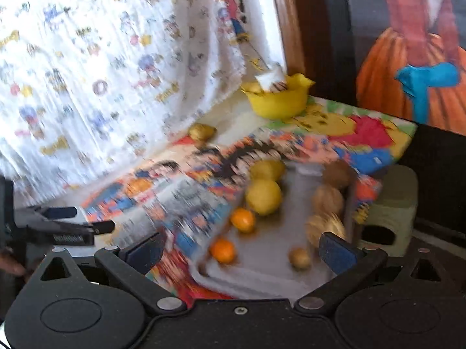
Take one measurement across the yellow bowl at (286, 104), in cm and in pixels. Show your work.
True size ≈ 17.0 cm
Edge pixels: (250, 103), (308, 93)
Size in the image = √((308 - 250)² + (103 - 93)²) = 59 px
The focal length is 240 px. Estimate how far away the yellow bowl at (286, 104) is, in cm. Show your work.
Depth = focal length · true size / size in the image = 240 · 17.0 / 59 = 69.2 cm
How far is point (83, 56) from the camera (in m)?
0.396
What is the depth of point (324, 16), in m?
0.727
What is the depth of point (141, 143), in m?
0.558
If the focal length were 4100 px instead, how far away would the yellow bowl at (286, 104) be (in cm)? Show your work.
Depth = focal length · true size / size in the image = 4100 · 17.0 / 59 = 1181.4 cm
